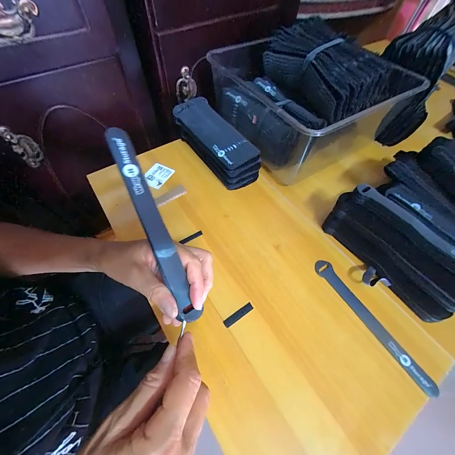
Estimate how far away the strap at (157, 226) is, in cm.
20.9
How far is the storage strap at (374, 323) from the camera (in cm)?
30.9
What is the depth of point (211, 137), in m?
0.413
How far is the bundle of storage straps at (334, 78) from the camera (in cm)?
42.0
